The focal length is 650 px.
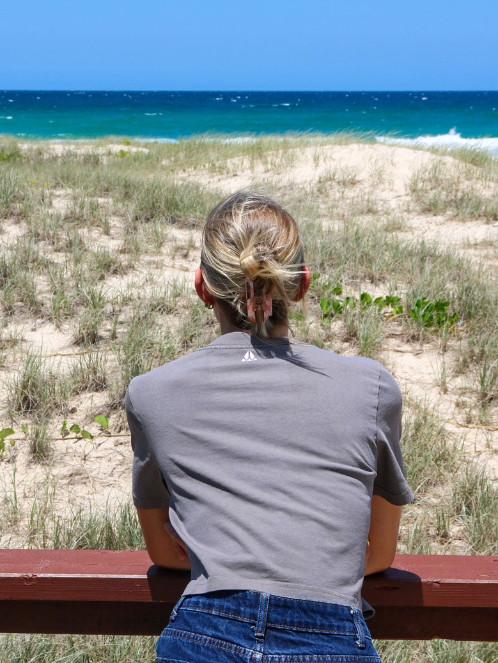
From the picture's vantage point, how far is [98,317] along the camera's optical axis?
171 inches

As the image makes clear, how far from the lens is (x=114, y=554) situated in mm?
1480

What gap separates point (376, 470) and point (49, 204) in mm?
5620

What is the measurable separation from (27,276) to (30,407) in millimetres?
1508

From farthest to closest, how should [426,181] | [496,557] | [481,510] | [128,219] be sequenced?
[426,181]
[128,219]
[481,510]
[496,557]

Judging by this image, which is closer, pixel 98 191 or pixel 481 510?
pixel 481 510

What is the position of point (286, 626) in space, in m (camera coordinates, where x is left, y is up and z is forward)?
(-0.06, -0.49, 1.10)

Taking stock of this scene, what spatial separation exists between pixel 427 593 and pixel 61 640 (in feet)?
4.03

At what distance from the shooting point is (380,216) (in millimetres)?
7303

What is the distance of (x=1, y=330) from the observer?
424 cm

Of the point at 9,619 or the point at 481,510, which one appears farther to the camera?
the point at 481,510

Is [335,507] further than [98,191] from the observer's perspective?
No

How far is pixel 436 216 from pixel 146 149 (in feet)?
24.2

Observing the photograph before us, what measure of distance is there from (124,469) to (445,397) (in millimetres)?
1844

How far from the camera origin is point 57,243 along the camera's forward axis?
17.9 ft

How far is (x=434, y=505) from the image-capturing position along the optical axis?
292cm

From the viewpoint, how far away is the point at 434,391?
3.81m

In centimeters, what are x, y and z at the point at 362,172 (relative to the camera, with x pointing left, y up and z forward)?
(-162, 227, 918)

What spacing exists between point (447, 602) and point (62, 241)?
477 cm

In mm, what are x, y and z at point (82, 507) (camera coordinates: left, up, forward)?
(739, -783, 2924)

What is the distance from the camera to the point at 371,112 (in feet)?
184

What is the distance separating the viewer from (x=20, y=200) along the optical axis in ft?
21.0

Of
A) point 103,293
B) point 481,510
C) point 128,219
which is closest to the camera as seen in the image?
point 481,510
